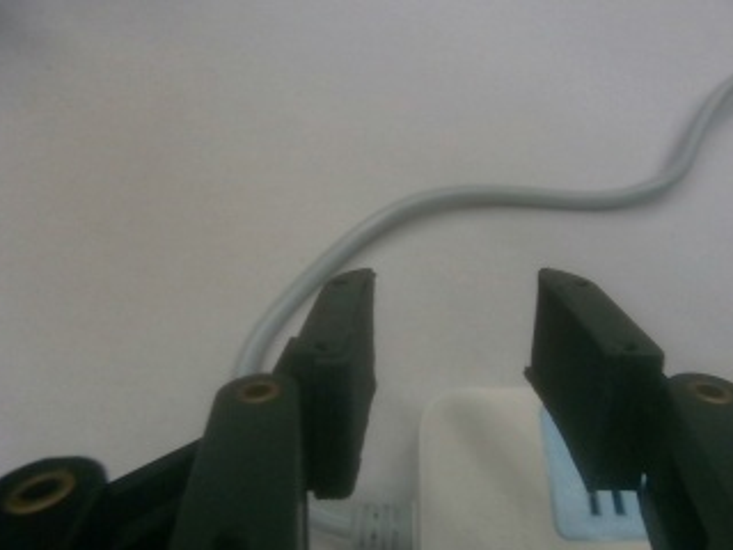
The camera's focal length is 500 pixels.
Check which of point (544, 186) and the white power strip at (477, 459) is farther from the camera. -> Point (544, 186)
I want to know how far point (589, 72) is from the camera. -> 0.236 metres
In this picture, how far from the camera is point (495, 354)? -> 0.171 metres
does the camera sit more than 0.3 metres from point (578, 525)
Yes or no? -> No
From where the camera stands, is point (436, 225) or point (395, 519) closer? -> Point (395, 519)
